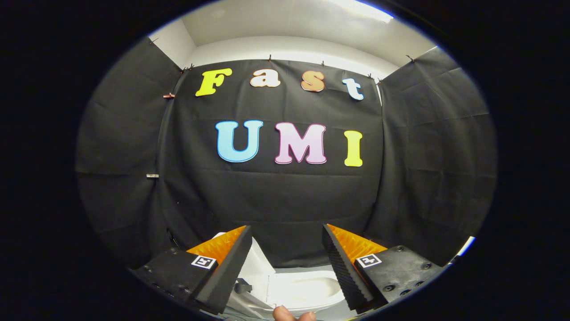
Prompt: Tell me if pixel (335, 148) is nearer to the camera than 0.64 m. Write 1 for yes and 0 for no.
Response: 0

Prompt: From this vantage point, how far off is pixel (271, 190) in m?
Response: 0.913 m

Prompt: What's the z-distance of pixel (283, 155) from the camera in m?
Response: 0.935 m

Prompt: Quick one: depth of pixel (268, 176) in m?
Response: 0.911 m

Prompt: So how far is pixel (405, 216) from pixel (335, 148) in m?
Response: 0.836 m

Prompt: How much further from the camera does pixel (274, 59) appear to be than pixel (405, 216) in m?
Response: 0.173 m

